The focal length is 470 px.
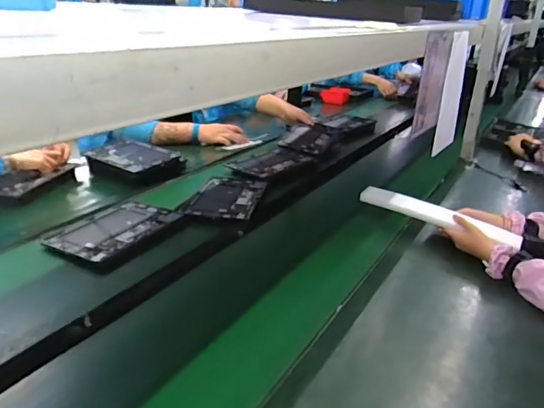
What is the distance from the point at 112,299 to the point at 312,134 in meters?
1.027

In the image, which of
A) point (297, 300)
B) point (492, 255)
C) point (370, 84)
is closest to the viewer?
point (297, 300)

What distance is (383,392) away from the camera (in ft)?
2.171

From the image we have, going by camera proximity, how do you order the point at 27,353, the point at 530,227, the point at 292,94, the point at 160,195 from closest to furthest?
1. the point at 27,353
2. the point at 530,227
3. the point at 160,195
4. the point at 292,94

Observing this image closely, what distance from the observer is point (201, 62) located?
35.7 centimetres

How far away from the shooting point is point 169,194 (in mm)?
1241

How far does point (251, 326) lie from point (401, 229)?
1.601 ft

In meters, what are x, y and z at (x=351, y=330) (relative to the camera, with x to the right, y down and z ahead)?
(0.137, 0.215, 0.790)

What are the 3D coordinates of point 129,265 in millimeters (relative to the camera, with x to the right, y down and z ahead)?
(-275, 119, 934)

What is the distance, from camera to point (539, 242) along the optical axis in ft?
3.410

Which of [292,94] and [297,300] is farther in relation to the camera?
[292,94]

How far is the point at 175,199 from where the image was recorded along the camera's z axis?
1.211 m

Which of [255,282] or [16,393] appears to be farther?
[255,282]

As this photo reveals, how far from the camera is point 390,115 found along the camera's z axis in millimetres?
2493

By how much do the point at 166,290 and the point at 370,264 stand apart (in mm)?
395

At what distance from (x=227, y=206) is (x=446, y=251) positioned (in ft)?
1.747

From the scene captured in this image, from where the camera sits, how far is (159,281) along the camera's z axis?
86.9 centimetres

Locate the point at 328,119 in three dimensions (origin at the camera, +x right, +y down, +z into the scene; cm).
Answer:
(24.4, -36.0, 199.6)

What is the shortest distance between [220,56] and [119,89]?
95 millimetres

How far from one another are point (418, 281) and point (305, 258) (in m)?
0.236

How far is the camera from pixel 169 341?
729 mm

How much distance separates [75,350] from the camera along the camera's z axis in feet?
2.313
